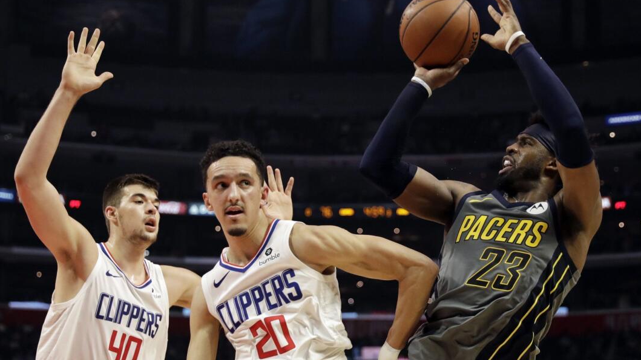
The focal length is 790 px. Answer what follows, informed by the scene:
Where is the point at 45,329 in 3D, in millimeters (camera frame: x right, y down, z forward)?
(-1818, 987, 5228)

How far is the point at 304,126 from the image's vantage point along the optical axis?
118 ft

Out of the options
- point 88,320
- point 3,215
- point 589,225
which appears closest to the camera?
point 589,225

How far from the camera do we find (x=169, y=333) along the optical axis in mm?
29578

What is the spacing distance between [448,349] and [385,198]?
29.9 meters

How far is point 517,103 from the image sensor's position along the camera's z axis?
3572 centimetres

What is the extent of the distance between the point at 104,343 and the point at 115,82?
32.5 metres

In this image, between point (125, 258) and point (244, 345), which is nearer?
point (244, 345)

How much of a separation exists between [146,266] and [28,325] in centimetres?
2541

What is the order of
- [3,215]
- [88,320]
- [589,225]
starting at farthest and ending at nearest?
[3,215] → [88,320] → [589,225]

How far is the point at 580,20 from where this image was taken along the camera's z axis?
34.3 metres

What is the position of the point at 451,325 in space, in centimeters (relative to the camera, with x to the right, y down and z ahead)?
(65, 72, 389)

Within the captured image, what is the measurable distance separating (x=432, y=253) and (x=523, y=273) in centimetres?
2906

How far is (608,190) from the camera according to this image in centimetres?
3105

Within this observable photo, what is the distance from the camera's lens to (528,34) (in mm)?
34372

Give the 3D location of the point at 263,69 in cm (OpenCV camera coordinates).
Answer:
(-256, -499, 3578)

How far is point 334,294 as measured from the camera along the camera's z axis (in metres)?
4.45

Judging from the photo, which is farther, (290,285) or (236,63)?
(236,63)

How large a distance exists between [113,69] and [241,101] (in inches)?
234

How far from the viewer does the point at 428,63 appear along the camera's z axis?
4590mm

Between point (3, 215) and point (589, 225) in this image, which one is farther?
point (3, 215)

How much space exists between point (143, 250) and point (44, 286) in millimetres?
27931

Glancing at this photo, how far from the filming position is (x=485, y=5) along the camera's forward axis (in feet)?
106
